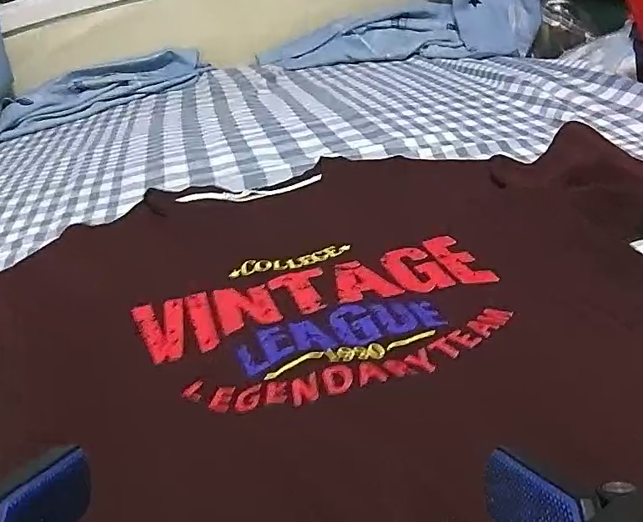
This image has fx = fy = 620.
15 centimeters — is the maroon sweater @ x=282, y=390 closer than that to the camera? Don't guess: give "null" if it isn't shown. no
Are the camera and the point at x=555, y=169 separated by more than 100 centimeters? no
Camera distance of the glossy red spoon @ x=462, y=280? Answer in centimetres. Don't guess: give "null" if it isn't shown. null
